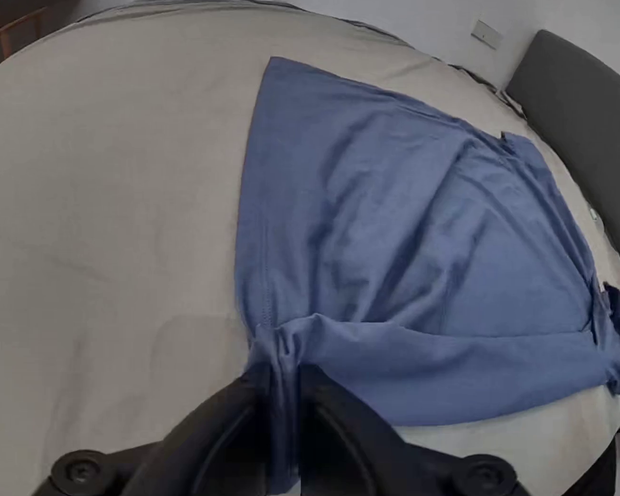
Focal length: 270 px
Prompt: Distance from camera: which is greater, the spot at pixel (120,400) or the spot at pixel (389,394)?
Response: spot at pixel (389,394)

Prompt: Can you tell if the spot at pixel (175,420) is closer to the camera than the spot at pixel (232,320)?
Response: yes

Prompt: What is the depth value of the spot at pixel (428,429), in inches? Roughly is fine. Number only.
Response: 6

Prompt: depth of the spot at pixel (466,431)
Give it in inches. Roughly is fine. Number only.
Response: 6

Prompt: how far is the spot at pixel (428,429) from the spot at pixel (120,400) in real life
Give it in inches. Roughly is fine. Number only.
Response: 7

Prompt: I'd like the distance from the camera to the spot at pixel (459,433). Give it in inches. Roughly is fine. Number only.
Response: 6

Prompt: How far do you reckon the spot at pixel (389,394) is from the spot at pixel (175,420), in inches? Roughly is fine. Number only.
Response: 5

